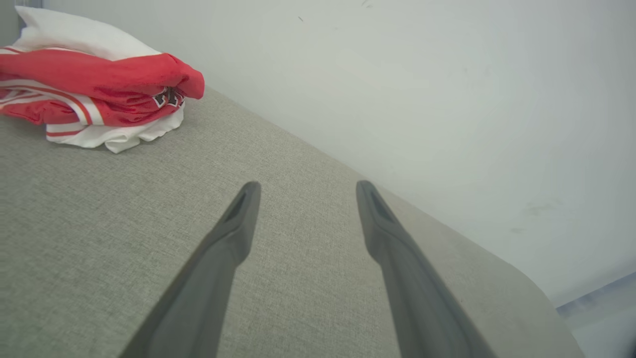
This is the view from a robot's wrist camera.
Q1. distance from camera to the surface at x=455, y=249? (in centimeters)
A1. I'd say 45.5 centimeters.

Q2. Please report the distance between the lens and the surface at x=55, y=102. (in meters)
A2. Roughly 0.195 meters from the viewpoint.

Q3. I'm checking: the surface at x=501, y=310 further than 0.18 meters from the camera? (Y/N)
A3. Y

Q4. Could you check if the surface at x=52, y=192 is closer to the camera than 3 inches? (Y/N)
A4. N

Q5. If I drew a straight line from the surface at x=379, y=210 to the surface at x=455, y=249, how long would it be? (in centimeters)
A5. Just about 46.0 centimeters.

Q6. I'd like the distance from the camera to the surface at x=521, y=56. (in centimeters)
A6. I'd say 51.0 centimeters.

